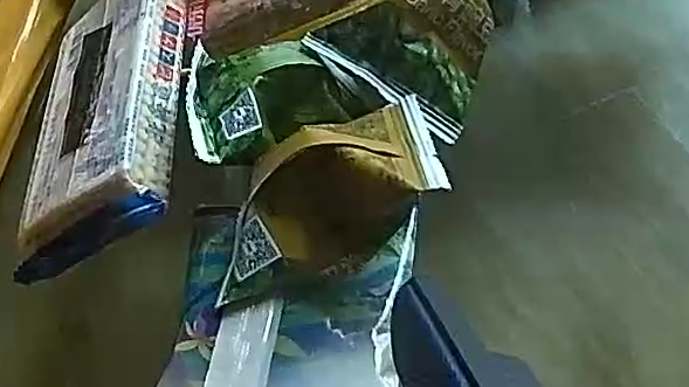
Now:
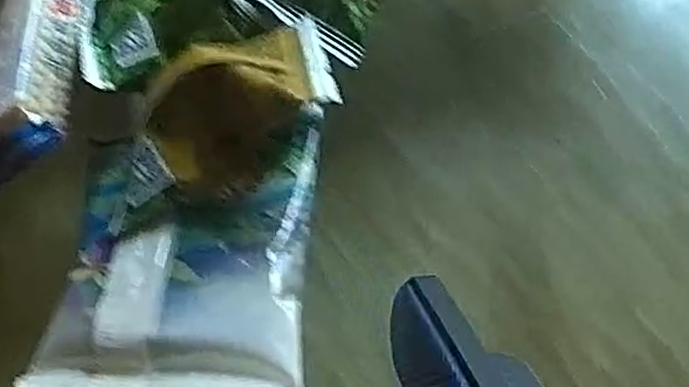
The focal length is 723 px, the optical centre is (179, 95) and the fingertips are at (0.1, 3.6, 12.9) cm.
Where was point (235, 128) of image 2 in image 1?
[345, 210]
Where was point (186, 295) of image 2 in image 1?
[291, 370]
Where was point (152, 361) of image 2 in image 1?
out of view
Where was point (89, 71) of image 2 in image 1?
[197, 145]
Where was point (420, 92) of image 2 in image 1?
[512, 169]
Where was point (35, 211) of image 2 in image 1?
[124, 272]
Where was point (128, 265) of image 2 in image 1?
[232, 339]
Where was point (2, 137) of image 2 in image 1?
[106, 204]
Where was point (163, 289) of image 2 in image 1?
[268, 364]
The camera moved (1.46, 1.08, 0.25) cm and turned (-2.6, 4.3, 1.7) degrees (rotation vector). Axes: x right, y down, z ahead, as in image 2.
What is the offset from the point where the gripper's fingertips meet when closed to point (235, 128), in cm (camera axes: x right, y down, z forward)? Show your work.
In image 1: (345, 210)
Lens distortion: too large to triangulate
Depth ≈ 16.9 cm
Right of the camera = (x − centre x) × depth / focal length = (235 − 179) × 16.9 / 723 = 1.3 cm
Down from the camera = (y − centre y) × depth / focal length = (128 − 95) × 16.9 / 723 = 0.8 cm
From the fingertips = (right, down, depth) − fingertips = (1.3, 0.8, 16.9) − (0.1, 3.6, 12.9) = (1.2, -2.8, 4.0) cm
Between the fingers? no
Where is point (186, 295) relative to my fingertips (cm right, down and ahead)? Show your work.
In image 1: (291, 370)
Lens distortion: too large to triangulate
Depth ≈ 16.1 cm
Right of the camera ≈ 0.2 cm
Down from the camera ≈ 4.6 cm
From the fingertips = (right, down, depth) − fingertips = (0.2, 4.6, 16.1) − (0.1, 3.6, 12.9) = (0.1, 1.0, 3.2) cm
Between the fingers? no
